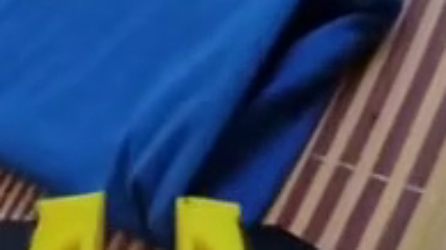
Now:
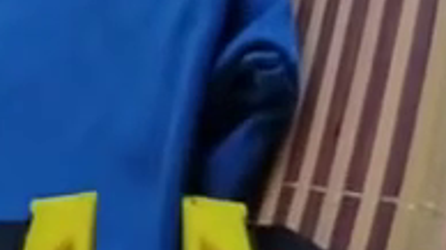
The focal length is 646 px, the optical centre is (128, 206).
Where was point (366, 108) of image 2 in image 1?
[406, 104]
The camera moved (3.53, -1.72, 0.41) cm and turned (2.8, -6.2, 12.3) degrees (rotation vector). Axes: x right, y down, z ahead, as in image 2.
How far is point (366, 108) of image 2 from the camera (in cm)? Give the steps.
In image 1: (406, 104)
Lens distortion: too large to triangulate
Depth ~ 21.0 cm
